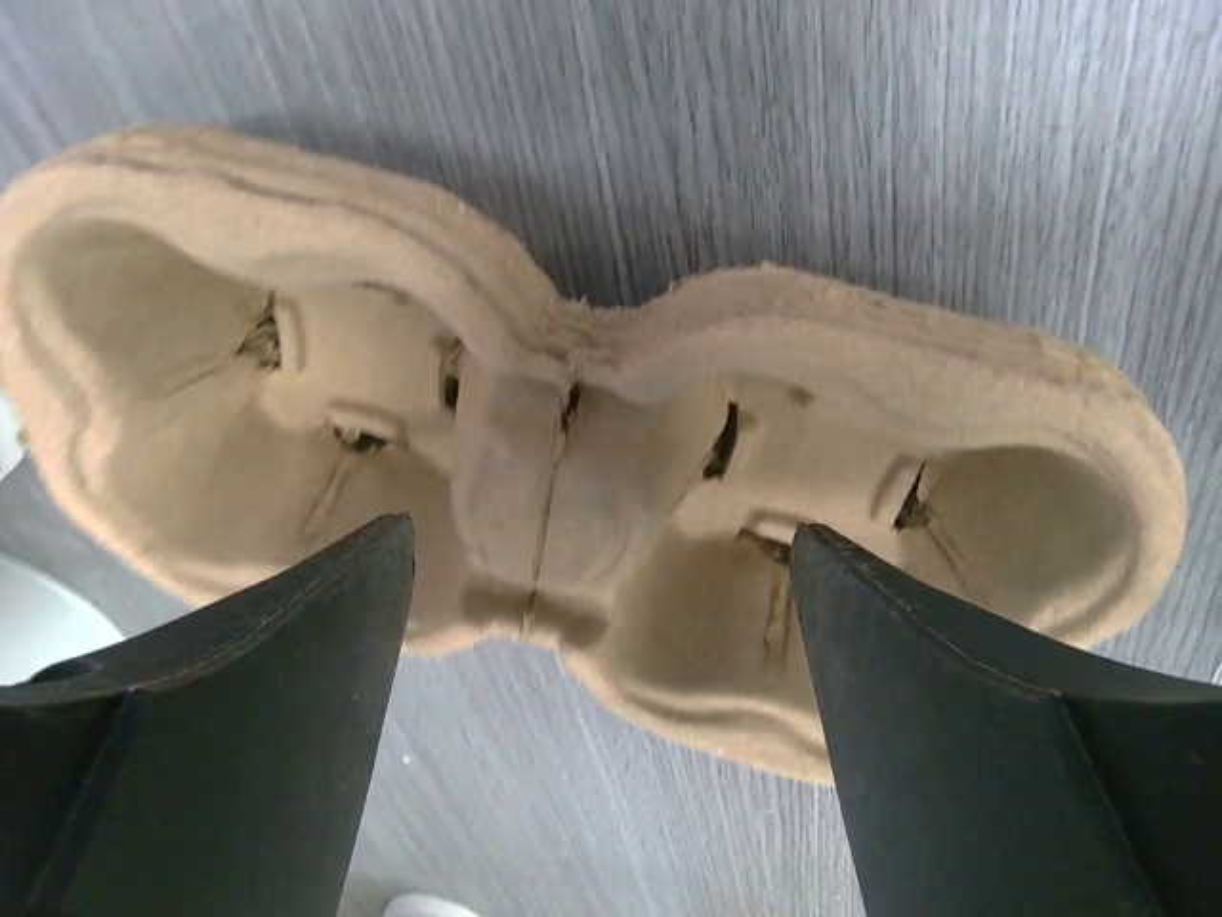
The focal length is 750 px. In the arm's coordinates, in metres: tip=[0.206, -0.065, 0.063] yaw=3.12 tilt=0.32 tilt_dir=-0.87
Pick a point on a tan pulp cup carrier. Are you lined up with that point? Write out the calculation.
Tan pulp cup carrier: pixel (573, 421)
Going straight down, the gripper lands at: (599, 547)
Offset right in the picture ≈ -0.005 m
Offset up in the picture ≈ 0.029 m
Picture right, in the arm's axes = (cos(yaw), sin(yaw)) = (cos(3.12), sin(3.12)) = (-1.000, 0.022)
Picture up, in the arm's axes = (-sin(yaw), cos(yaw)) = (-0.022, -1.000)
Move = offset right · picture right + offset up · picture up = -0.005 · (-1.000, 0.022) + 0.029 · (-0.022, -1.000) = (0.004, -0.029) m
New position = tip + move = (0.206, -0.065) + (0.004, -0.029) = (0.210, -0.094) m
Length of the move = √(0.004² + (-0.029)²) = 0.029 m
Lined up (within 0.02 m)? 0.029 ≥ 0.02, so no
